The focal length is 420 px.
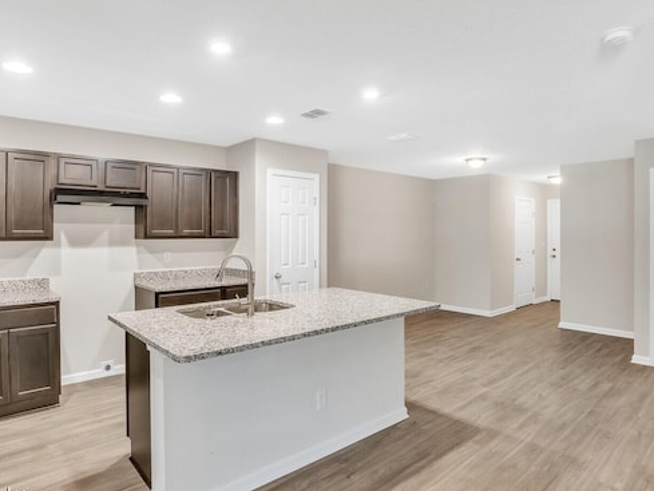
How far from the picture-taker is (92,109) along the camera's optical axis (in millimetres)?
3470

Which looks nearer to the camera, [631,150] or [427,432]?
[427,432]

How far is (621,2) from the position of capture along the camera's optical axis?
1.92m

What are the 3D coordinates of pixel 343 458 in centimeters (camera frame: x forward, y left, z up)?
(277, -10, -139)

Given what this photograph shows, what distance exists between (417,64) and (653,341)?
14.0 feet

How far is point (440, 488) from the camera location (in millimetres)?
2472

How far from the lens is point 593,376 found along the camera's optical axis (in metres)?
4.39

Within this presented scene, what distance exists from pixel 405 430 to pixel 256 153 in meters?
3.06

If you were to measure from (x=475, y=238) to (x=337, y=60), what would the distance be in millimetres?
5606

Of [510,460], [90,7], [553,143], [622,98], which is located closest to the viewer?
[90,7]

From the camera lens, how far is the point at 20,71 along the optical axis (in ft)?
8.69

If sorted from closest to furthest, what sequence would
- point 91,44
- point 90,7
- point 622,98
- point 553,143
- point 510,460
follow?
point 90,7
point 91,44
point 510,460
point 622,98
point 553,143

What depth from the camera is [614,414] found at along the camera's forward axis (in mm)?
3521

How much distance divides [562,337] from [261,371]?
197 inches

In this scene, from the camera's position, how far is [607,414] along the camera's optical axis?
3.52 metres

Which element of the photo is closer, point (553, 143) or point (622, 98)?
point (622, 98)

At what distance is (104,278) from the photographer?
422cm

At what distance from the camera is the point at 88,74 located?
2.72 meters

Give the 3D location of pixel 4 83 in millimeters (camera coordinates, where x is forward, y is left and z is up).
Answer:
(2858, 2311, 1161)

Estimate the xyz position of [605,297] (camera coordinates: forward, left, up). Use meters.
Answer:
(6.05, -3.92, -0.73)

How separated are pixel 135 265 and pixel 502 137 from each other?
422 cm

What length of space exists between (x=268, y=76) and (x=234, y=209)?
2217mm

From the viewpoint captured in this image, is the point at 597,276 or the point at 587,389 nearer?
the point at 587,389
